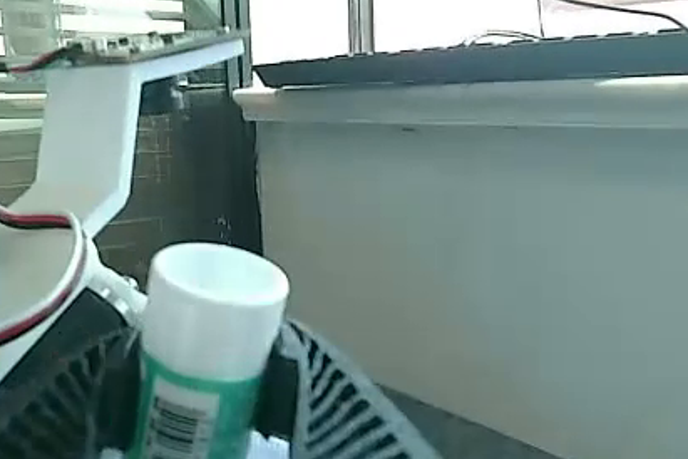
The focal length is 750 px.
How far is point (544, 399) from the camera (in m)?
0.521
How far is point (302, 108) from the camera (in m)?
0.638
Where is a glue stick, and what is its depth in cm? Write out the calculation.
Position in the image: (216, 297)
Edges: (138, 418), (250, 435)
Span in pixels = √((250 - 138)² + (435 - 418)²) = 113 px
Physical span ≈ 1.8 cm
Distance = focal length × physical span / span in pixels = 750 × 1.8 / 113 = 11.9 cm
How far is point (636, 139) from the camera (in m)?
0.439
